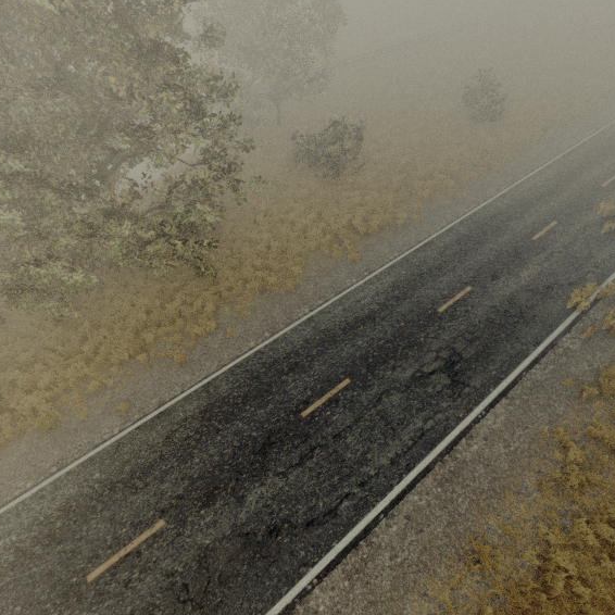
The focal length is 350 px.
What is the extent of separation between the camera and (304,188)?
23876 mm

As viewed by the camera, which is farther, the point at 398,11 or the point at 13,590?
the point at 398,11

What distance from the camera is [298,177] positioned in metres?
24.6

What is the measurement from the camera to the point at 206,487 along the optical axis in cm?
1041

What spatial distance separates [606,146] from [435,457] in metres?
26.3

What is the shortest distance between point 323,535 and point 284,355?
20.8 ft

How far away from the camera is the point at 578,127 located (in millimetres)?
27577

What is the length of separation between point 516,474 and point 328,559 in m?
6.15

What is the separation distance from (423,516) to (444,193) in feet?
61.1

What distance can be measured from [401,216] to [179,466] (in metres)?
16.6

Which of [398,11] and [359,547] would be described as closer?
[359,547]

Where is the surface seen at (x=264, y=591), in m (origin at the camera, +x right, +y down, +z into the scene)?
(-1.12, 7.33, 8.66)

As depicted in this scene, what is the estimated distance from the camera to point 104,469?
1102 centimetres

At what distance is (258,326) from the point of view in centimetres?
1535

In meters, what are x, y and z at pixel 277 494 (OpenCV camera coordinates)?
(-0.91, 5.63, 10.19)

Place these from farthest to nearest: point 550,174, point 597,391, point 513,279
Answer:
point 550,174 > point 513,279 > point 597,391

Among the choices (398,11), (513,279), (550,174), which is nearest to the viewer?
(513,279)

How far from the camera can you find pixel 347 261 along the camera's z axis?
59.5ft

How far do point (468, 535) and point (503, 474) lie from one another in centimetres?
219

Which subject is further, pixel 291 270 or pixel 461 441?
pixel 291 270

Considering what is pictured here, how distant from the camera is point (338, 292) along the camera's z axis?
1649cm
